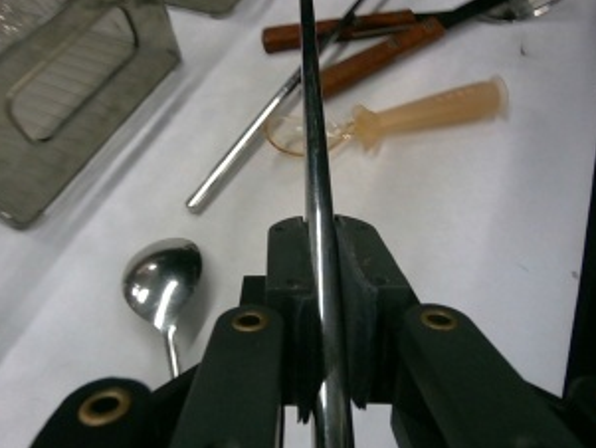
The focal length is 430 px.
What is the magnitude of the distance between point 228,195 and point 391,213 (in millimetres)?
82

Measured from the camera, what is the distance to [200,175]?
0.752ft

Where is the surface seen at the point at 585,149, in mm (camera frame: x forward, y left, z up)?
(222, -146, 38)

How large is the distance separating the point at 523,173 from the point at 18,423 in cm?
25.3

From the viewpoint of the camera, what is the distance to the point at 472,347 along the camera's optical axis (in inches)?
2.54

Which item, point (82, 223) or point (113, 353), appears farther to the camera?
point (82, 223)

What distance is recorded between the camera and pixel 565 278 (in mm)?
186

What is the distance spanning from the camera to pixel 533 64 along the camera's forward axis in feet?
0.844

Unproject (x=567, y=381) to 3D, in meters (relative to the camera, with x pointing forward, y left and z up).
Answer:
(0.167, -0.103, -0.060)

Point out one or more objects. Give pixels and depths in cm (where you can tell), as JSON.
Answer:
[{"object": "amber plastic spoon", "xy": [398, 119], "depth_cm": 22.6}, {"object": "rod", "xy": [319, 183]}]

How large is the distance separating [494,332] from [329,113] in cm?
14.1

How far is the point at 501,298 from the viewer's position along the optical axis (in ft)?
0.603

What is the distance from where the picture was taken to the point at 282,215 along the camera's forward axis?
21.2 centimetres

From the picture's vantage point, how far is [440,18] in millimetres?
272

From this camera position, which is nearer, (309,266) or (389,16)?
(309,266)

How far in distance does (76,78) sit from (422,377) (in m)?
0.216

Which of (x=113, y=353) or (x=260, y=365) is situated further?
(x=113, y=353)

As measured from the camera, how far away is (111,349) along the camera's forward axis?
18.2 centimetres
